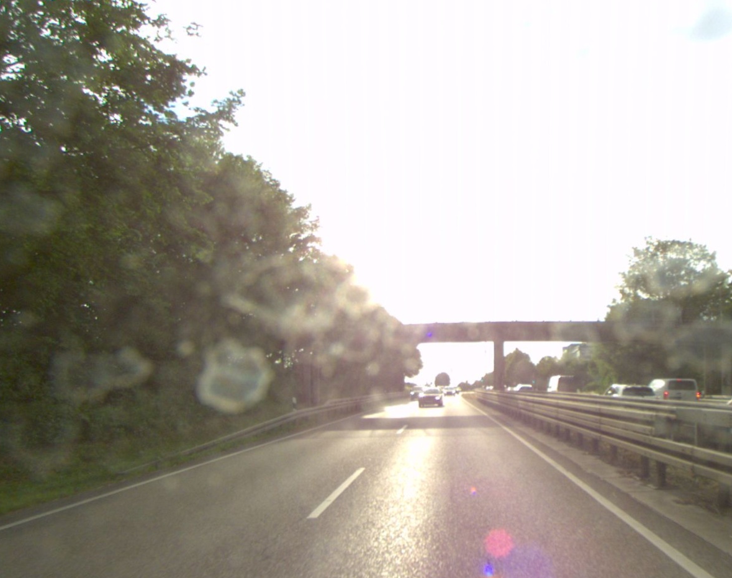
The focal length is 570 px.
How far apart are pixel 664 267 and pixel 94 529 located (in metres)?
48.6

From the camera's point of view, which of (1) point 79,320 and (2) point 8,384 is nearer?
(2) point 8,384

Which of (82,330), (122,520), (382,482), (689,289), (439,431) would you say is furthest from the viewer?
(689,289)

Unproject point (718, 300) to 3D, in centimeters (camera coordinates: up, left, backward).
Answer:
(-74, -2891, -4318)

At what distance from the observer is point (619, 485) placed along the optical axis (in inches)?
312

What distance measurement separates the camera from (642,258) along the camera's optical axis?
47.8 m

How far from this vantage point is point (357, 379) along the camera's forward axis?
65.1 meters

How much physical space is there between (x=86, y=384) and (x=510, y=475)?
13.5 metres

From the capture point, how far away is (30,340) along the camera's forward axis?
16117 mm

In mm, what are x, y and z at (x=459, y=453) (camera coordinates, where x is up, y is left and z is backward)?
(-3828, -2221, -12582)

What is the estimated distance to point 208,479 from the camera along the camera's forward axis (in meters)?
10.5

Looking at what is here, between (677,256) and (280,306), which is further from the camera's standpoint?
(677,256)

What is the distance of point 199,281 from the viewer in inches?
1054

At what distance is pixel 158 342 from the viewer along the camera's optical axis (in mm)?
21190

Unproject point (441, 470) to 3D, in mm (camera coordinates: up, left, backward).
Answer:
(-3452, -1460, -10310)

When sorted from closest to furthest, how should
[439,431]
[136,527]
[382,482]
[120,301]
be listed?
1. [136,527]
2. [382,482]
3. [439,431]
4. [120,301]

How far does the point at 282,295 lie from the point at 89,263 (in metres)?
16.2

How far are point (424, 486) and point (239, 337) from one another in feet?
73.7

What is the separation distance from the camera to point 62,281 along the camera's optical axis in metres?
17.8

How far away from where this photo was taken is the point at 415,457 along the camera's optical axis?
12369 mm

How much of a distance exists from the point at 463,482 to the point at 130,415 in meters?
13.4

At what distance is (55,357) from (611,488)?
1608 centimetres

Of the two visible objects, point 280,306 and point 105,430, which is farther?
point 280,306
